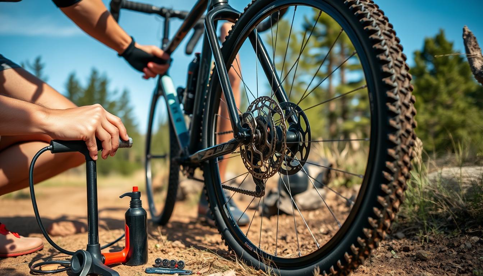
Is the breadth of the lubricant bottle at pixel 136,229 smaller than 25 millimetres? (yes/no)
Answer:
No
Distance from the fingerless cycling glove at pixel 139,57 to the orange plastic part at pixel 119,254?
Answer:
692 millimetres
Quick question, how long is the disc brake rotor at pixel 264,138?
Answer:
169 millimetres
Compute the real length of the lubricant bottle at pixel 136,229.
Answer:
171 millimetres
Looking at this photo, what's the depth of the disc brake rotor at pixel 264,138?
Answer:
823 millimetres
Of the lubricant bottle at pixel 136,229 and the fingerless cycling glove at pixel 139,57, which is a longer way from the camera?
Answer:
The fingerless cycling glove
